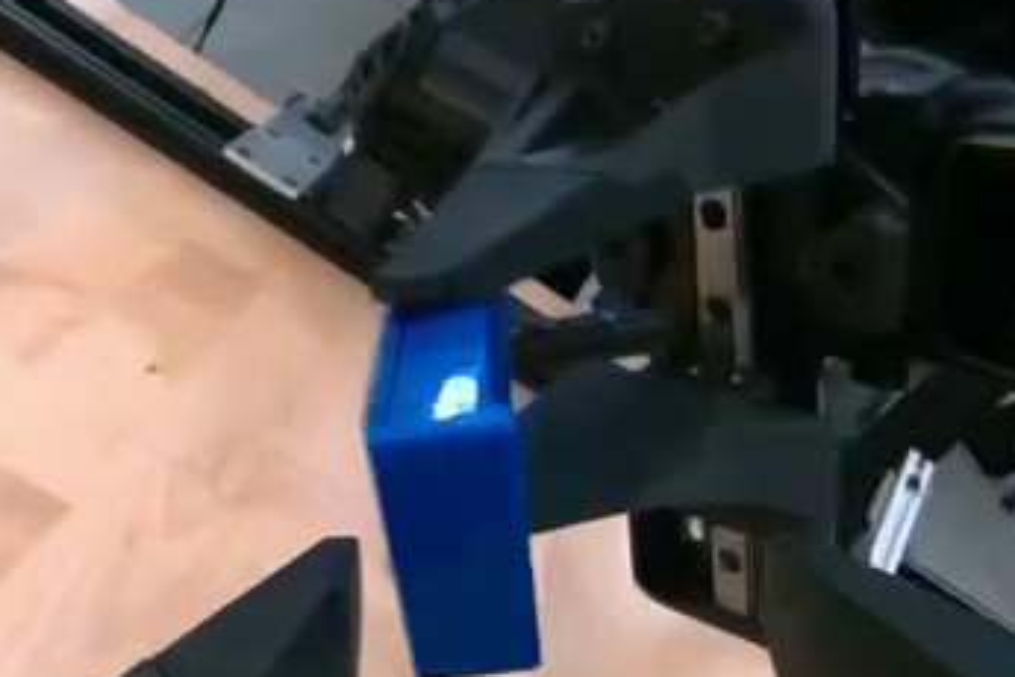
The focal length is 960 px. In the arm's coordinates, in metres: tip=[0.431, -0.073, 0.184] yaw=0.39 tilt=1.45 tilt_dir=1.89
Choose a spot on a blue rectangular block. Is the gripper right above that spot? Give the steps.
Blue rectangular block: at (439, 419)
Where the gripper would land: (525, 603)
Gap right in the image ~ -0.021 m
Gap up in the image ~ 0.001 m
Image right, in the arm's axes = (cos(yaw), sin(yaw)) = (cos(0.39), sin(0.39)) = (0.925, 0.380)
Image up, in the arm's axes = (-sin(yaw), cos(yaw)) = (-0.380, 0.925)
Move = gap right * image right + gap up * image up = -0.021 * (0.925, 0.380) + 0.001 * (-0.380, 0.925) = (-0.020, -0.007) m
New position = tip + move = (0.431, -0.073) + (-0.020, -0.007) = (0.411, -0.080) m
Length of the move = sqrt((-0.020)**2 + (-0.007)**2) = 0.021 m
Lined up (within 0.02 m)? 0.021 >= 0.02, so no
